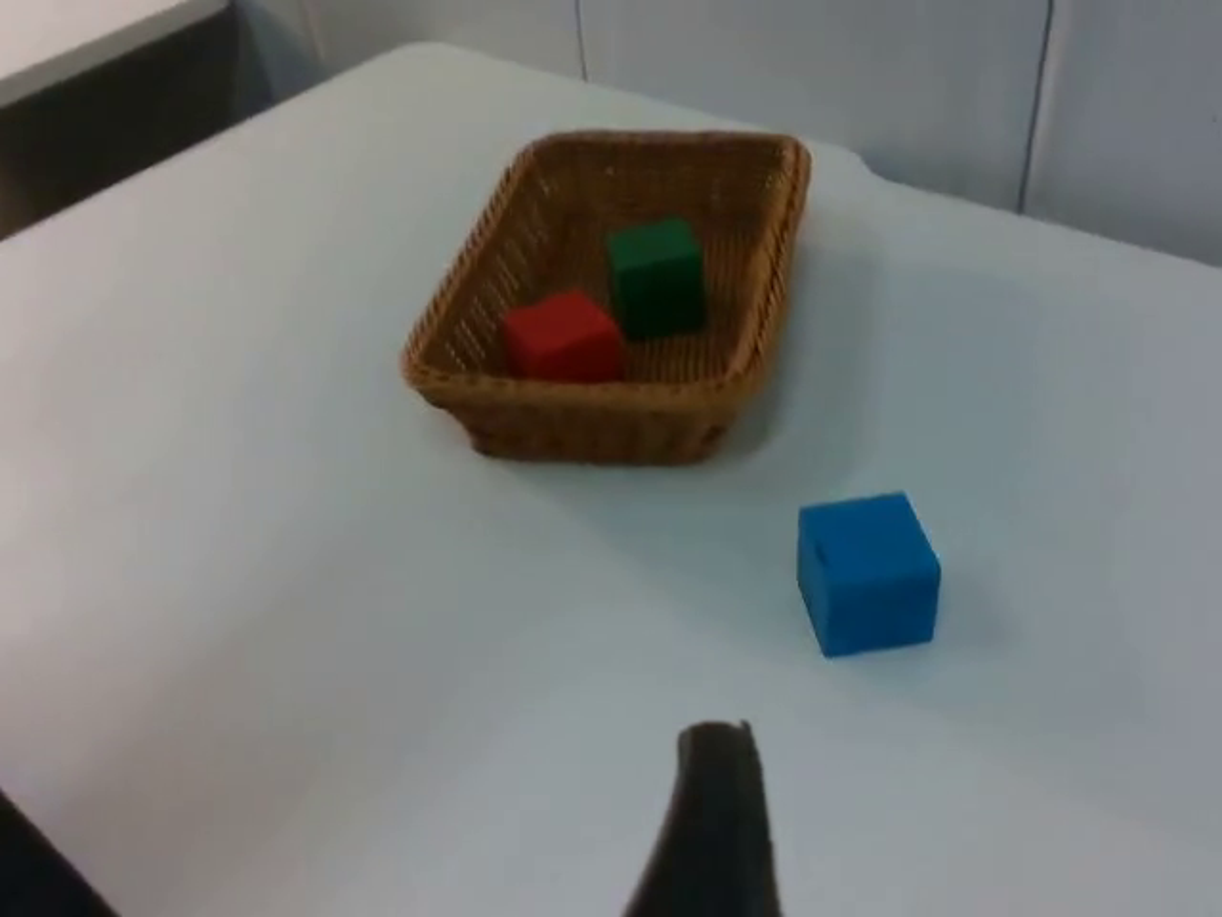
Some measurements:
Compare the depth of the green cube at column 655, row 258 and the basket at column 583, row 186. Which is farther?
the basket
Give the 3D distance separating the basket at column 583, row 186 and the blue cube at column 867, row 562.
16.1 inches
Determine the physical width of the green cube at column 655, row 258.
2.1 inches
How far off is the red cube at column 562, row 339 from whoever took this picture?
24.2 inches
